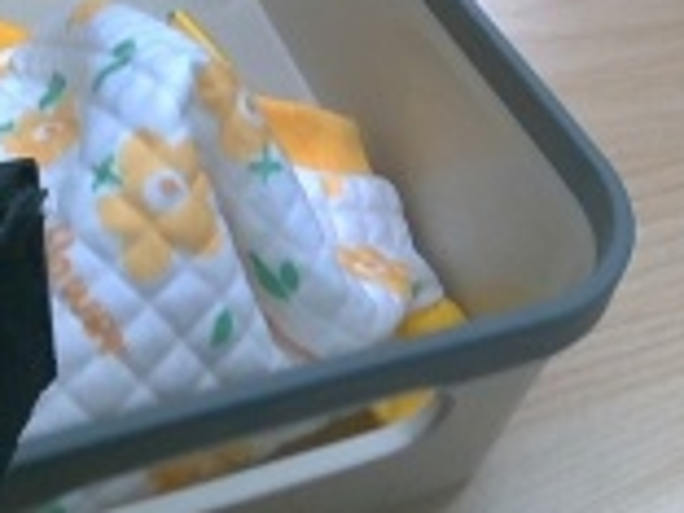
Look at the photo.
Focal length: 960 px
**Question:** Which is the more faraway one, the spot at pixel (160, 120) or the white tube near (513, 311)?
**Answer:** Not in view.

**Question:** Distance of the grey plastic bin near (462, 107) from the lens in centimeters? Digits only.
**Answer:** 26.2

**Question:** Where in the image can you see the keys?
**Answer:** No keys in view.

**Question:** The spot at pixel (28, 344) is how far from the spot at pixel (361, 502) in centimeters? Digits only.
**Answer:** 15.9

